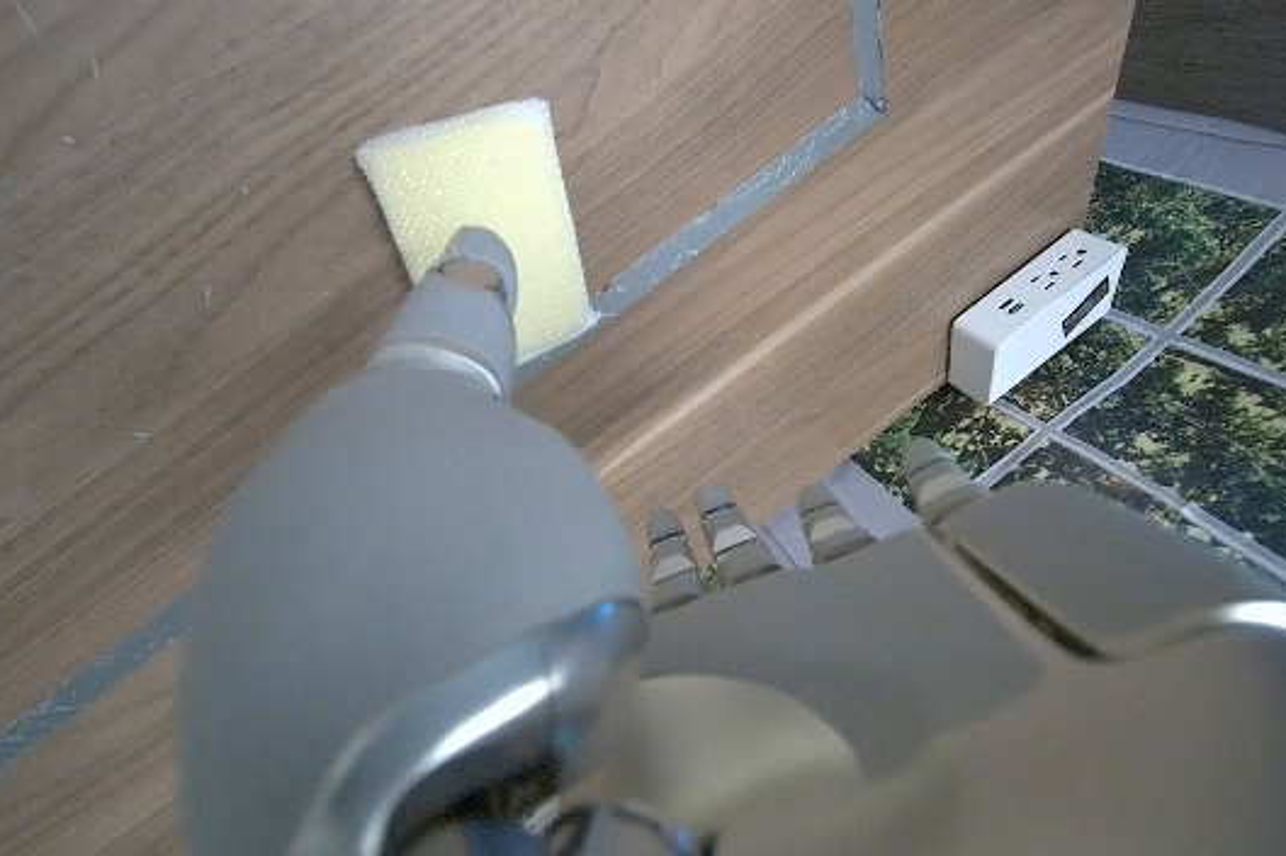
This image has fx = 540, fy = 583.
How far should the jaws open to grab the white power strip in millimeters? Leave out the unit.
77
